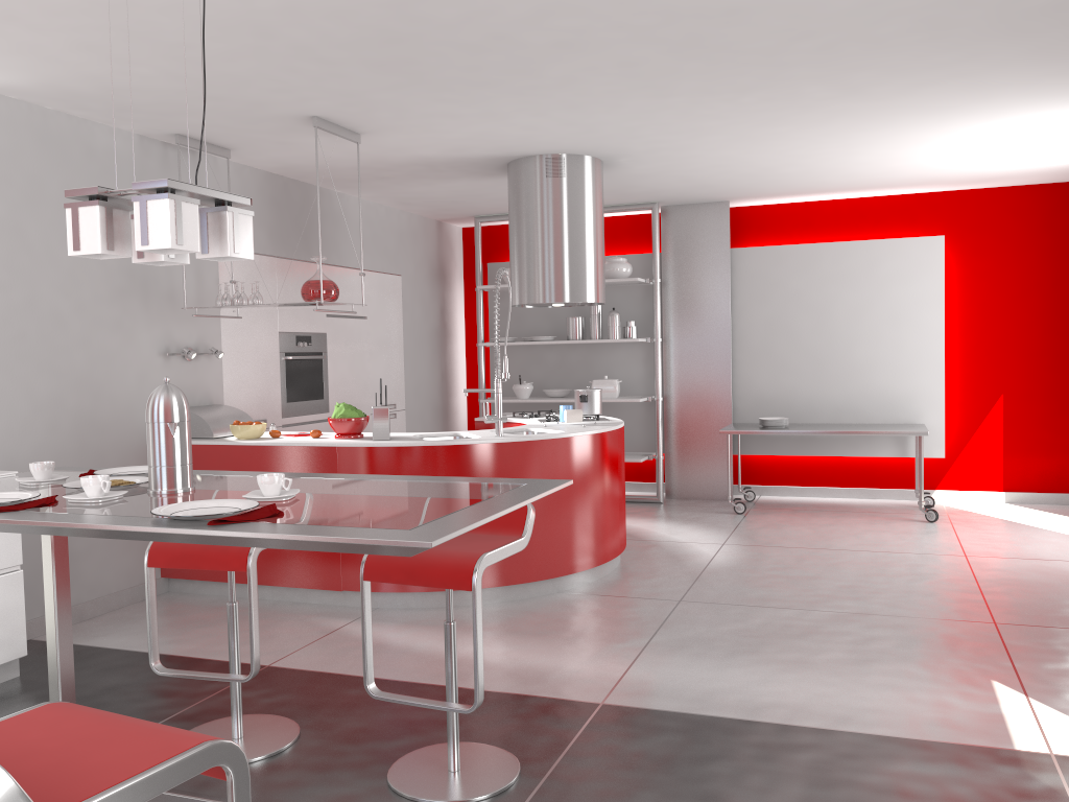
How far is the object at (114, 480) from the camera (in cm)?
240.5
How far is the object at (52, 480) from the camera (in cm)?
253.7
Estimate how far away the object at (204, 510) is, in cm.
194.9
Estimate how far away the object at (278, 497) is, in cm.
214.7
